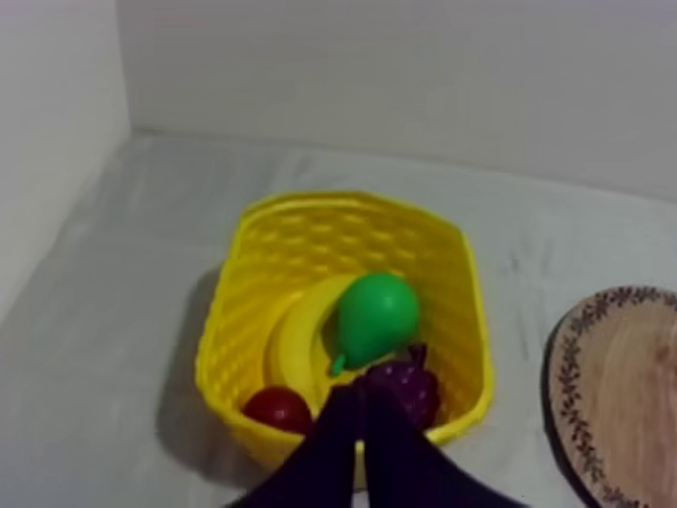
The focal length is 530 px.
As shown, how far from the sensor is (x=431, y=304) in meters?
0.424

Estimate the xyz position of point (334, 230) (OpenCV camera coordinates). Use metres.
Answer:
(-0.003, -0.020, 0.444)

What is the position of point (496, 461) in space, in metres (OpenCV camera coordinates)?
(0.124, 0.163, 0.374)

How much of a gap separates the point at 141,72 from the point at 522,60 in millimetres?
472

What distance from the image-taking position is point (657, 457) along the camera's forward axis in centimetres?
36.4

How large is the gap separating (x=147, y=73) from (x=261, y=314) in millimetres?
379

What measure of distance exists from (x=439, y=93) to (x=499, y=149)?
111mm

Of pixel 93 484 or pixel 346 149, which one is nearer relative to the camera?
pixel 93 484

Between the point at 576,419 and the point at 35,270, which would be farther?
the point at 35,270

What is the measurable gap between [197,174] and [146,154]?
0.283 feet

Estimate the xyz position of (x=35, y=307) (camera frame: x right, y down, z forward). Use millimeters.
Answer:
(-288, 50, 436)

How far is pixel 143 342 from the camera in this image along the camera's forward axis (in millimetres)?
425

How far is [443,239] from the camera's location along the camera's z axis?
0.412m

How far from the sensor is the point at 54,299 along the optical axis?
0.446 m

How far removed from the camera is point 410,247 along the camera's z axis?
0.440 metres

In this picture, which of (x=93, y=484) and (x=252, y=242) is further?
(x=252, y=242)

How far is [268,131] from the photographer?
65.6 centimetres

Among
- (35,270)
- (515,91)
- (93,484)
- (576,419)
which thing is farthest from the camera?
(515,91)

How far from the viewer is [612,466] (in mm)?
359

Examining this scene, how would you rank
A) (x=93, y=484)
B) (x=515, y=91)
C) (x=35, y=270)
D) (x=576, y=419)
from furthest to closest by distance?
(x=515, y=91), (x=35, y=270), (x=576, y=419), (x=93, y=484)

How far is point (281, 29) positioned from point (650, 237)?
0.527 meters

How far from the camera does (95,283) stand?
46.7cm

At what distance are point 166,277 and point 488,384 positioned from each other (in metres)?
0.314
